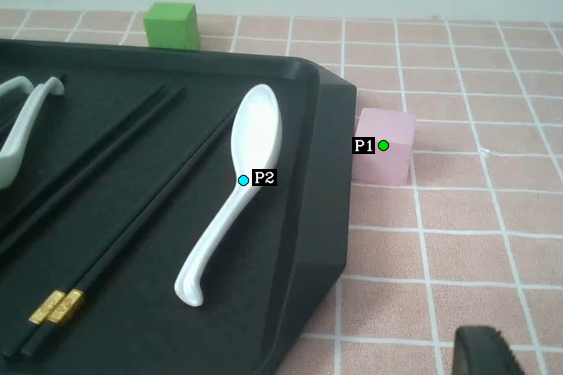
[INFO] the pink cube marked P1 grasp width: 3.6 centimetres
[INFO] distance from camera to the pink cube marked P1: 35.1 centimetres
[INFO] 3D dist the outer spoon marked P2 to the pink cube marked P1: 8.9 centimetres
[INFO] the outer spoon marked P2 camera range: 34.4 centimetres
